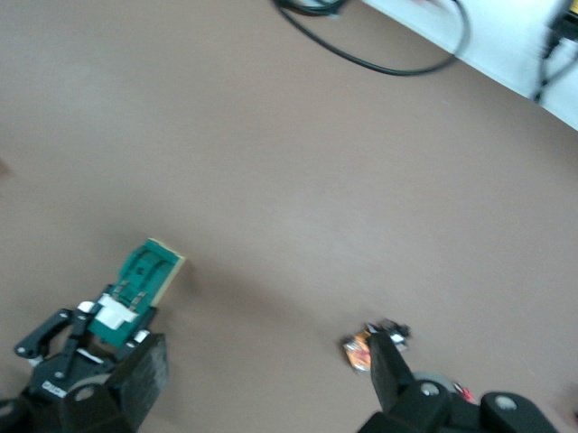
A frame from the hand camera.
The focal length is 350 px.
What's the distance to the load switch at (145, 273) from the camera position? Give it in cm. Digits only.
37.1
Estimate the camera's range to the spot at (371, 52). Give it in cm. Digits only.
44.5
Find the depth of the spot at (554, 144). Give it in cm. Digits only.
44.1
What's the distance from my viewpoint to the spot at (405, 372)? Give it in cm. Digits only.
11.7
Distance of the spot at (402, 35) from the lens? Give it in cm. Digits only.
44.8
